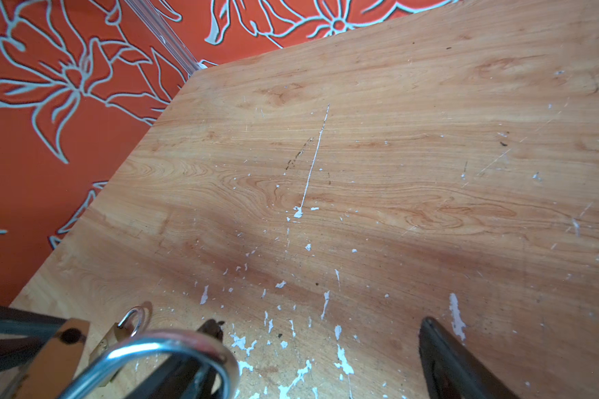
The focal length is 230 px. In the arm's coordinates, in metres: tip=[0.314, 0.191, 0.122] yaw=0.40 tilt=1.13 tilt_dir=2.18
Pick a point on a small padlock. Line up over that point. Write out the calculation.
Small padlock: pixel (119, 332)
Going straight down, the gripper lands at: (376, 348)
Offset right in the image ~ -0.304 m
Offset up in the image ~ 0.025 m
Image right, in the arm's axes = (cos(yaw), sin(yaw)) = (cos(0.40), sin(0.40)) = (0.921, 0.389)
Image up, in the arm's axes = (-sin(yaw), cos(yaw)) = (-0.389, 0.921)
Move = offset right * image right + offset up * image up = -0.304 * (0.921, 0.389) + 0.025 * (-0.389, 0.921) = (-0.290, -0.095) m
Target = tip + move = (0.314, 0.191) + (-0.290, -0.095) = (0.024, 0.096) m
Distance to move = sqrt((-0.290)**2 + (-0.095)**2) = 0.305 m
Lined up already (within 0.02 m)? 0.305 >= 0.02, so no
